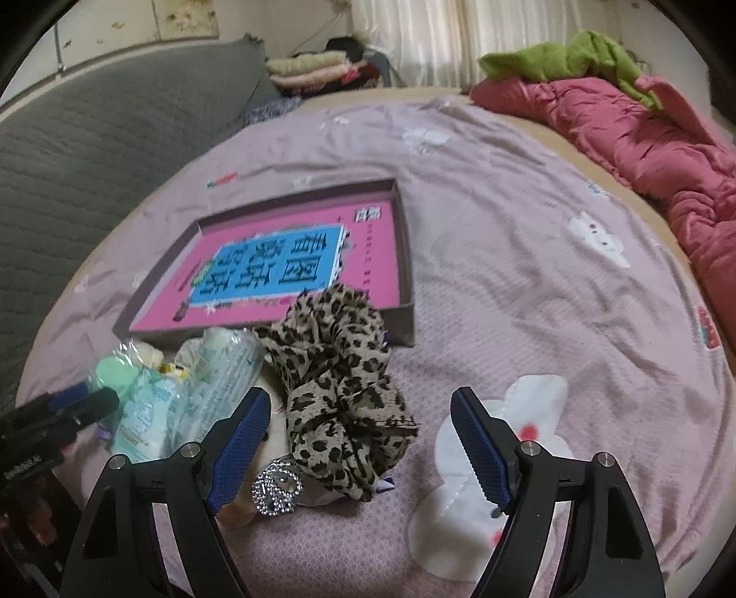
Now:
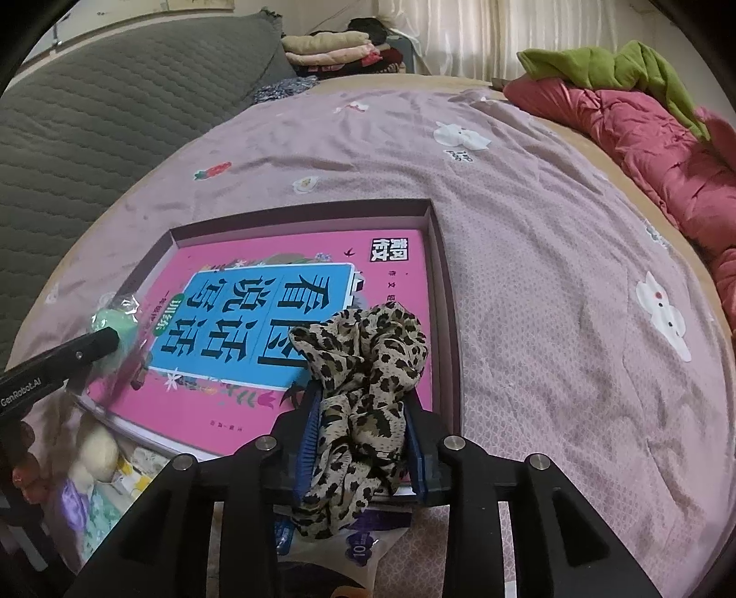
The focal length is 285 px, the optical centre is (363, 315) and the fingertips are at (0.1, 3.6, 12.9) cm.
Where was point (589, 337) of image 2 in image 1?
[520, 248]
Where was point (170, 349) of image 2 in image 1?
[207, 291]
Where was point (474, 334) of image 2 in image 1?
[427, 250]
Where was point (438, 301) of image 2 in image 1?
[400, 233]
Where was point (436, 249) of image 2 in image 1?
[399, 208]
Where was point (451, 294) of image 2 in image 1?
[407, 232]
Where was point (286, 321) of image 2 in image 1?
[298, 259]
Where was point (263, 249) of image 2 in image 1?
[275, 223]
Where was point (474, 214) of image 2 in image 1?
[429, 186]
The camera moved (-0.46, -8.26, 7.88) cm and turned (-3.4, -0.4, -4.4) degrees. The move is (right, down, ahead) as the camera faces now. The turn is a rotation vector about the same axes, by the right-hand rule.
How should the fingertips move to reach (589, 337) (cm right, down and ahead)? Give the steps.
In image 1: (520, 248)
Lens distortion: too large to triangulate
Estimated depth ≈ 15.8 cm
Right of the camera ≈ 16.5 cm
Down from the camera ≈ 1.6 cm
From the fingertips = (right, down, depth) - fingertips = (16.5, 1.6, 15.8) - (0.1, 3.6, 12.9) = (16.4, -2.0, 2.9) cm
Between the fingers? no
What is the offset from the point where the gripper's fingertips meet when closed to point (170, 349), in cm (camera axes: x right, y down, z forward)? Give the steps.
In image 1: (207, 291)
Lens distortion: too large to triangulate
Estimated depth ≈ 19.3 cm
Right of the camera ≈ -15.8 cm
Down from the camera ≈ 2.8 cm
From the fingertips = (right, down, depth) - fingertips = (-15.8, 2.8, 19.3) - (0.1, 3.6, 12.9) = (-15.9, -0.8, 6.4) cm
Between the fingers? no
